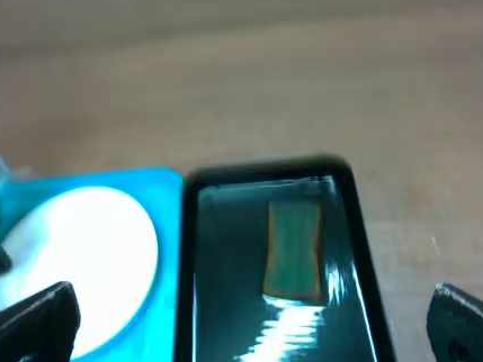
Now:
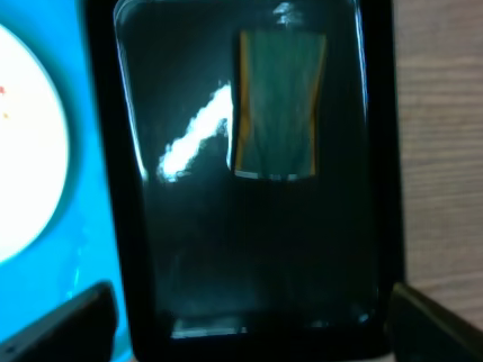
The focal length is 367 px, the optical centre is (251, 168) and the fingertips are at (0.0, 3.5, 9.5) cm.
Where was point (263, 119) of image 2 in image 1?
[282, 253]
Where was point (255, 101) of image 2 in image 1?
[277, 242]
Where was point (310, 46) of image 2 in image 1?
[310, 208]
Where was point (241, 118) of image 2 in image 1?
[268, 254]
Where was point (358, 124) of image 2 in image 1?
[348, 260]
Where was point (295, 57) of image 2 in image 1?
[300, 212]
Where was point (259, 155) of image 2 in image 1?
[279, 275]
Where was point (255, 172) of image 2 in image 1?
[276, 291]
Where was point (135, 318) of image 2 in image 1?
out of view
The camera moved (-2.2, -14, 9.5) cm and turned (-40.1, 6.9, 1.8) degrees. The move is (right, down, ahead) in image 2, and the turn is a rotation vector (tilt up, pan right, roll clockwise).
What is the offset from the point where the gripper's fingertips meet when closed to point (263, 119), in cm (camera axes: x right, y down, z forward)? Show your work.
Match in image 1: (282, 253)
Lens distortion: small
Corrected for the turn = (282, 253) rotated by (40.1, -6.9, -1.8) degrees = (235, -20)
Disparity in y = -20 − 119 = -139 px
Pixels from centre = -20 − 168 = -188 px
Depth = (focal length × move down − pixels from centre × move ahead) / disparity = (367 × (-14) − (-188) × 9.5) / (-139) = (-5138 − (-1786)) / (-139) = -3352 / (-139) = 24.1 cm
Right of the camera = (x − centre x) × depth / focal length = (263 − 251) × 24.1 / 367 = 0.8 cm
Down from the camera = (y − centre y) × depth / focal length = (119 − 168) × 24.1 / 367 = -3.2 cm
Offset = (right, down, depth) − fingertips = (0.8, -3.2, 24.1) − (0.0, 3.5, 9.5) = (0.8, -6.7, 14.6) cm
Would the fingertips close on that exact spot? no
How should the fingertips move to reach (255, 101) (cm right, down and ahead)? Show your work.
Match in image 1: (277, 242)
Lens distortion: small
Corrected for the turn = (277, 242) rotated by (40.1, -6.9, -1.8) degrees = (229, -33)
Disparity in y = -33 − 101 = -134 px
Pixels from centre = -33 − 168 = -201 px
Depth = (focal length × move down − pixels from centre × move ahead) / disparity = (367 × (-14) − (-201) × 9.5) / (-134) = (-5138 − (-1909.5)) / (-134) = -3228.5 / (-134) = 24.1 cm
Right of the camera = (x − centre x) × depth / focal length = (255 − 251) × 24.1 / 367 = 0.3 cm
Down from the camera = (y − centre y) × depth / focal length = (101 − 168) × 24.1 / 367 = -4.4 cm
Offset = (right, down, depth) − fingertips = (0.3, -4.4, 24.1) − (0.0, 3.5, 9.5) = (0.3, -7.9, 14.6) cm
Would the fingertips close on that exact spot? no
